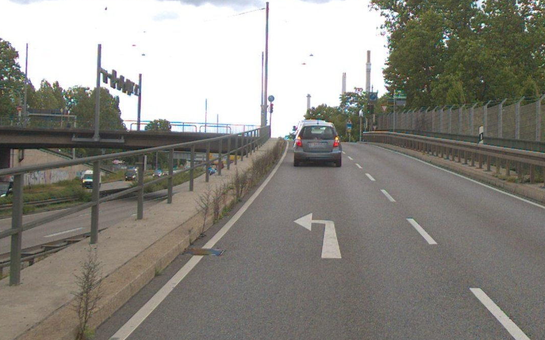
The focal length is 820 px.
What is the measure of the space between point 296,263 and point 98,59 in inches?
2856

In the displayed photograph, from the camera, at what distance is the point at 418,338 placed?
6177 millimetres

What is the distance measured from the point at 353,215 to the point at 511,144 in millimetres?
12600

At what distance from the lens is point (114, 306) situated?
698cm

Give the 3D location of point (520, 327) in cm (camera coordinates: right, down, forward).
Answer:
(200, 122, 651)

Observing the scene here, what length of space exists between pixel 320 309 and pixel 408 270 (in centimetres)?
220

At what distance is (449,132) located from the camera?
38.3 meters

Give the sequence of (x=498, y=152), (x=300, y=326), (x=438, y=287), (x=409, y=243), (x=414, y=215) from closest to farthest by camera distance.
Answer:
(x=300, y=326), (x=438, y=287), (x=409, y=243), (x=414, y=215), (x=498, y=152)

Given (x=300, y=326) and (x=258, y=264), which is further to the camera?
(x=258, y=264)

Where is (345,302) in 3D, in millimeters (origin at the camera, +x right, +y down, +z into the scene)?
(670, 1158, 7522)

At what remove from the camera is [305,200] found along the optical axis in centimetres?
1732

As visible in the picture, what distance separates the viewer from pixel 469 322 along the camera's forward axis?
6.66 m

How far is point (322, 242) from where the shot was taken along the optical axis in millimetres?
11392

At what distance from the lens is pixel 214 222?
517 inches

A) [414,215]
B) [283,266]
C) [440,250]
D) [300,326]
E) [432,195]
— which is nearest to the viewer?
[300,326]

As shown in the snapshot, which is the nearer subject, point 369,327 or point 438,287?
point 369,327

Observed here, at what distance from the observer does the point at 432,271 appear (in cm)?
912

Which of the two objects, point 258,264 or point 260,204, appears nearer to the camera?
point 258,264

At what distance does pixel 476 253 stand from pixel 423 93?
5043cm

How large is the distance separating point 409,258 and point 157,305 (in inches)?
144

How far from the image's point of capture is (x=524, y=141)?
78.8ft

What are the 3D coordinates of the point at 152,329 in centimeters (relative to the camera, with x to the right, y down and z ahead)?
(-94, 120, 668)

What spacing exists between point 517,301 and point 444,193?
40.3ft
